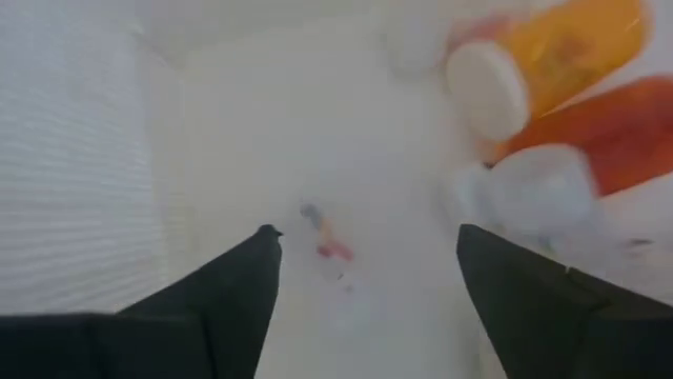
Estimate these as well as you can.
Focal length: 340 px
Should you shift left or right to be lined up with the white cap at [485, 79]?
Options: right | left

right

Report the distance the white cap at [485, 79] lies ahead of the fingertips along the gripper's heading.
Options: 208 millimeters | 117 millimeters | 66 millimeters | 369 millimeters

66 millimeters

